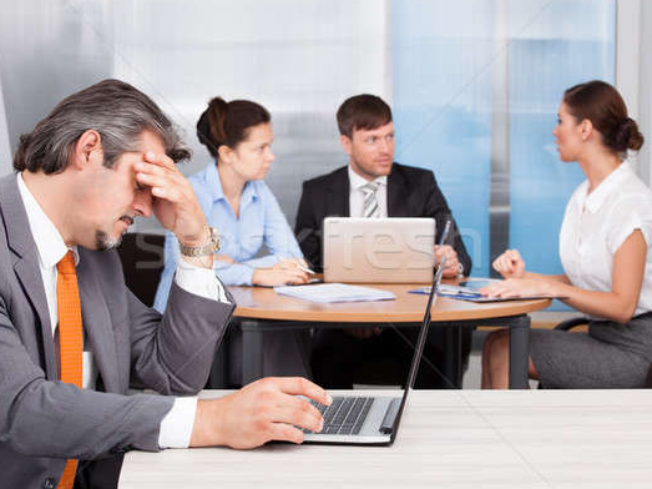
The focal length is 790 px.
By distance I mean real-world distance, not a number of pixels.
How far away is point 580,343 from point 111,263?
1689 mm

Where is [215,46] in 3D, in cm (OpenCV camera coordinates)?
(-72, -128, 508)

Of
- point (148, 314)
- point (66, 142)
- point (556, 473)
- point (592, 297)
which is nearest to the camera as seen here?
point (556, 473)

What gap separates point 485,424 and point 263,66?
422cm

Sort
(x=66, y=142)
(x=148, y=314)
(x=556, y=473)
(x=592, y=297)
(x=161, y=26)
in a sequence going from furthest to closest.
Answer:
(x=161, y=26)
(x=592, y=297)
(x=148, y=314)
(x=66, y=142)
(x=556, y=473)

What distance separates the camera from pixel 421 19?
5099 millimetres

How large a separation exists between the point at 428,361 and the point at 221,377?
886 millimetres

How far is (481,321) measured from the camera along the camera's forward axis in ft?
7.62

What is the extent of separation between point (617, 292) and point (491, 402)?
4.38 ft

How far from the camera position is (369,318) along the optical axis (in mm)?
2187

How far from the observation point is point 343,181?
360 centimetres

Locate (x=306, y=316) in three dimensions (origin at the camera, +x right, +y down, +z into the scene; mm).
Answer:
(-56, 203, 2224)

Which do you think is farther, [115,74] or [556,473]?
[115,74]

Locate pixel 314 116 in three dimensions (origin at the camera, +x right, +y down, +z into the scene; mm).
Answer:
(-74, -839, 5170)

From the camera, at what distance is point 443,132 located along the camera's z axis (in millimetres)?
5174

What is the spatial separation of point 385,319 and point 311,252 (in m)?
1.39

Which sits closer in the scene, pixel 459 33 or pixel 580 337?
pixel 580 337

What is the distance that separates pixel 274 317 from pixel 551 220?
11.0ft

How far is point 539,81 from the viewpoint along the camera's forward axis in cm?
511

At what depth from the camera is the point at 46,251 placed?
1.30m

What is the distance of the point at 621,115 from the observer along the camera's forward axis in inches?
107

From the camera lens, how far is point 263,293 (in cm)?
259
